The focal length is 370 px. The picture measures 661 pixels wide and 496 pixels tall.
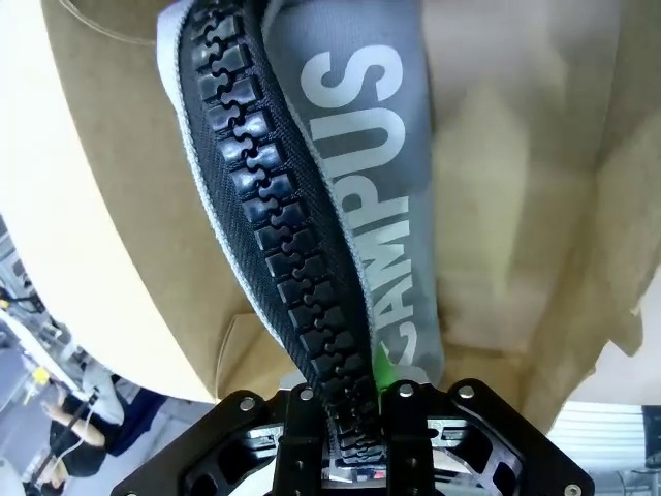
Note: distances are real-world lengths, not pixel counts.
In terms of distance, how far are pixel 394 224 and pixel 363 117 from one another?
0.044m

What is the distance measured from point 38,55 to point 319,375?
145 millimetres

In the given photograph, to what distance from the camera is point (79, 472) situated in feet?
5.682

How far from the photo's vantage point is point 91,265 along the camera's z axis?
0.535 feet

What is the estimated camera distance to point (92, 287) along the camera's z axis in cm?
17.9

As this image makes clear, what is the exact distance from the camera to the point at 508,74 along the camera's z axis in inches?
4.89

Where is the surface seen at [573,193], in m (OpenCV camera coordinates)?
(0.109, -0.028, 0.142)

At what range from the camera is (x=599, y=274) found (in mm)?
115

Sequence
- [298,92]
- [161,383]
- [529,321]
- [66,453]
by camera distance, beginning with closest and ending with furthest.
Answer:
[298,92] < [529,321] < [161,383] < [66,453]

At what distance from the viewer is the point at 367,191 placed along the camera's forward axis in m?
0.134

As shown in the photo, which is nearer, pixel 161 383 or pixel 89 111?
pixel 89 111

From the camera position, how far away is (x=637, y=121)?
0.284 feet

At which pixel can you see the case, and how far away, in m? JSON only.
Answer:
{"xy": [362, 155], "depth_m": 0.127}

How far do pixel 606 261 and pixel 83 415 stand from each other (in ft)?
8.271

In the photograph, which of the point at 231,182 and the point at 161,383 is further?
the point at 161,383

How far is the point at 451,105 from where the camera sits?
141 millimetres

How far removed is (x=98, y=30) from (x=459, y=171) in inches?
6.40

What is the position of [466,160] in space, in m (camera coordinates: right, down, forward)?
(0.060, -0.042, 0.154)
